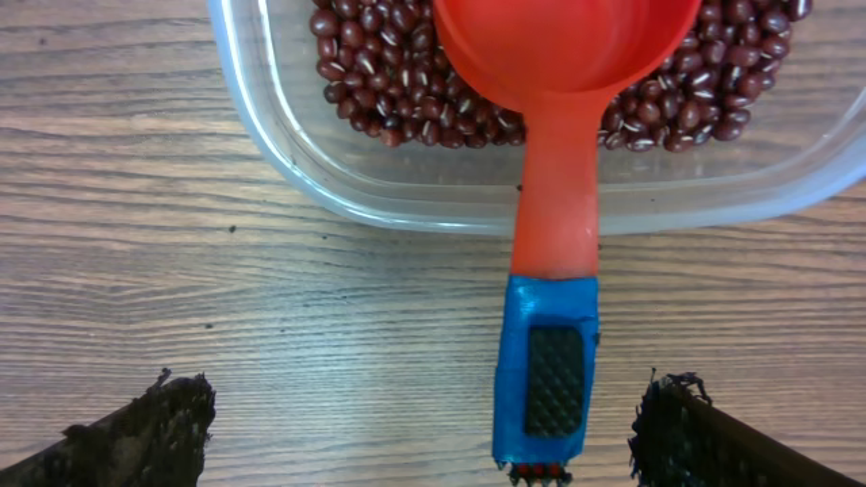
<question>How should I move — left/right, up/down — so the gripper aims at the bowl at (804,161)?</question>
<answer>9.2cm right, 4.4cm up</answer>
<question>Camera frame question: should the TCP go up or down to point at the orange scoop at (548,54)?</question>
<answer>Up</answer>
<question>Is the orange scoop at (548,54) sitting left or right of the fingertips?</question>
<answer>Right</answer>
